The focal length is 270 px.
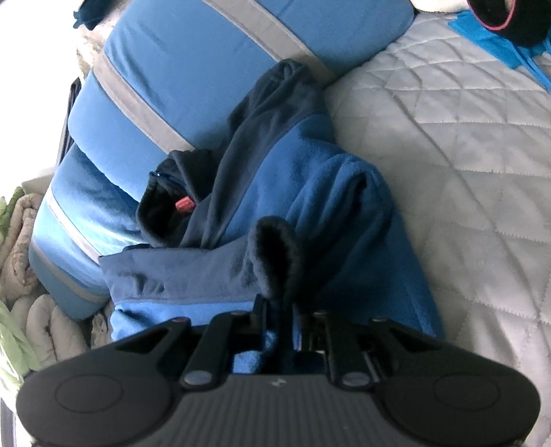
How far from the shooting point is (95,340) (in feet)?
2.08

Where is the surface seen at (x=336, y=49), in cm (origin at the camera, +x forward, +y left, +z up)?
(27.4, -7.6, 21.8)

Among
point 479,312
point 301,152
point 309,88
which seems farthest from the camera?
point 309,88

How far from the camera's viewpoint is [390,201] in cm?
16.8

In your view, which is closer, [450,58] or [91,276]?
[450,58]

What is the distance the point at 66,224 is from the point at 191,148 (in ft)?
1.37

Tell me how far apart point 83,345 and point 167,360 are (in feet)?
2.96

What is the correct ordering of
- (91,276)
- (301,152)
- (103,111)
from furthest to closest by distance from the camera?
(91,276), (103,111), (301,152)

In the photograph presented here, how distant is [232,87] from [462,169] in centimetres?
28.7

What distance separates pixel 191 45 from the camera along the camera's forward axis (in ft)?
0.92

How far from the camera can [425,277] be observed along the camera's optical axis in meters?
0.14

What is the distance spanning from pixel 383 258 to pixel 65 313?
954mm

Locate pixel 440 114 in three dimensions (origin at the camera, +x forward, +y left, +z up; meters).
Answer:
(0.177, -0.137, 0.093)

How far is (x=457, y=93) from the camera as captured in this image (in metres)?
0.17

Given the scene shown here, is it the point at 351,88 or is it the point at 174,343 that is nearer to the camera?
the point at 174,343

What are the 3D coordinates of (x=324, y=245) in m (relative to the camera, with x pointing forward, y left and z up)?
(0.160, -0.030, -0.013)

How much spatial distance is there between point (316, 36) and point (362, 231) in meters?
0.25

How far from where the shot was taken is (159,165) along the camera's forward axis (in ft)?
1.24

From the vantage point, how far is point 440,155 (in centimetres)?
16.6

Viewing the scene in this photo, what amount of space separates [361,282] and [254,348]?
7.8cm

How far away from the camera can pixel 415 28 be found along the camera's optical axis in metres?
0.23

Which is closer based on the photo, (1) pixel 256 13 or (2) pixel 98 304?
(1) pixel 256 13

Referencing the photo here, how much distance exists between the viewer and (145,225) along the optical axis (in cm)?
37.0
